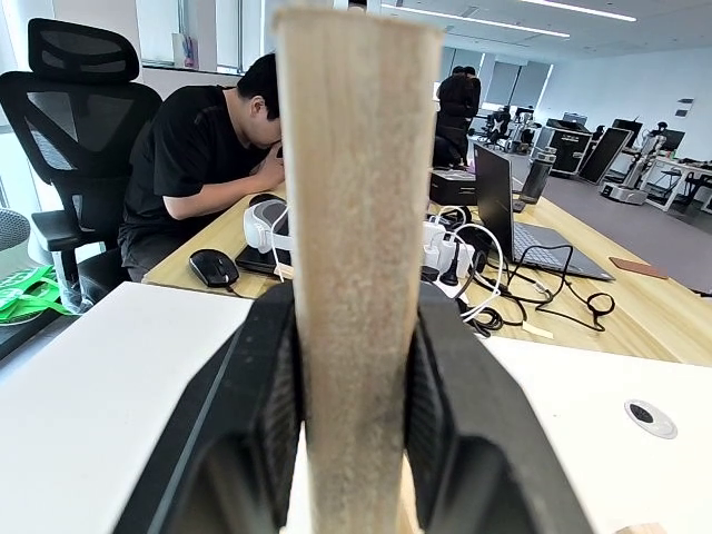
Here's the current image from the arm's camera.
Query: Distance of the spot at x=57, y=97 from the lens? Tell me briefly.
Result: It's 100.4 cm away.
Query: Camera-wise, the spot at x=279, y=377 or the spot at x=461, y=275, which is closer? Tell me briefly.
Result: Closer: the spot at x=279, y=377
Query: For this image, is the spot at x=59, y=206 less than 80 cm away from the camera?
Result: No.
